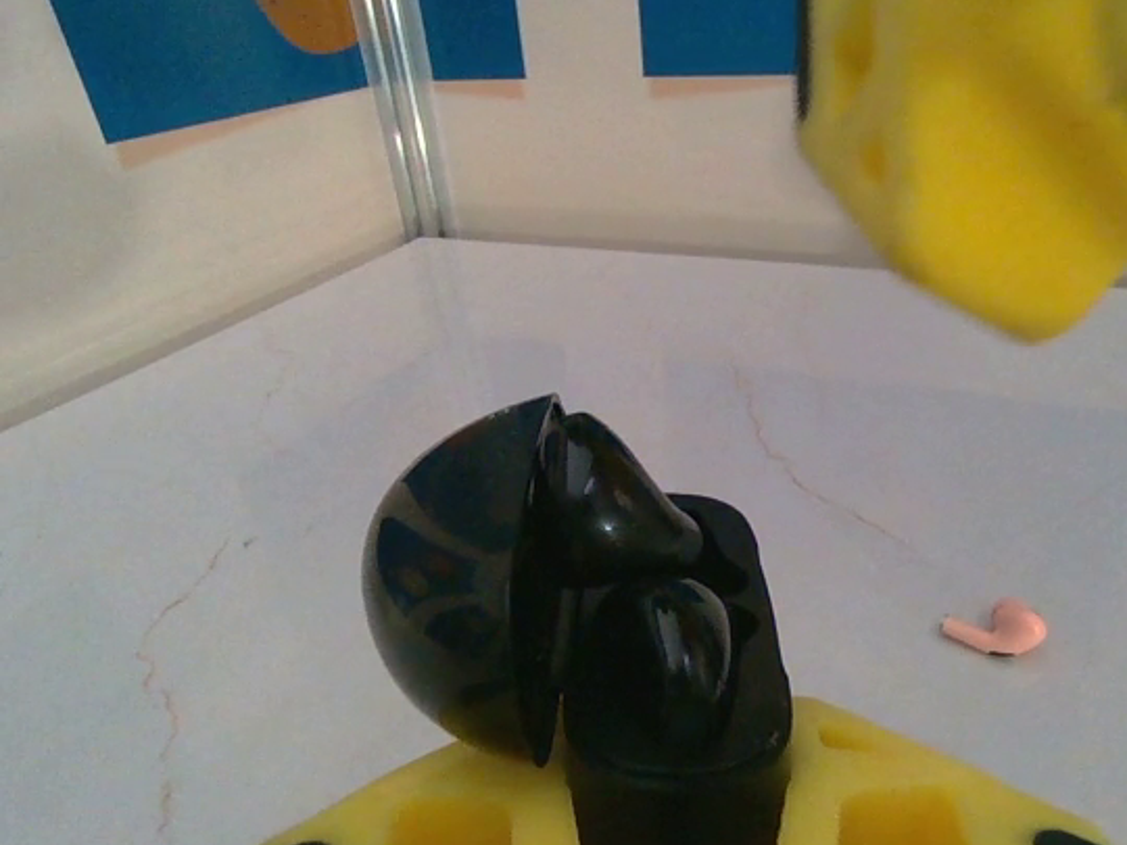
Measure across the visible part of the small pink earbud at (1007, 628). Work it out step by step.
True size ≈ 2.6 cm
Endpoints: (963, 642), (1041, 618)
Size in the image = √((1041 - 963)² + (642 - 618)²) = 82 px
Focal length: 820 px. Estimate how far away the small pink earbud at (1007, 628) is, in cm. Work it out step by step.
Depth = focal length · true size / size in the image = 820 · 2.6 / 82 = 26.0 cm
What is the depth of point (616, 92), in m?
0.67
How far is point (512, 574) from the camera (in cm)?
6.4
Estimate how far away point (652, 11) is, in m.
0.63
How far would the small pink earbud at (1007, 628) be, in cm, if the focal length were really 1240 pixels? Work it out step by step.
Depth = focal length · true size / size in the image = 1240 · 2.6 / 82 = 39.3 cm
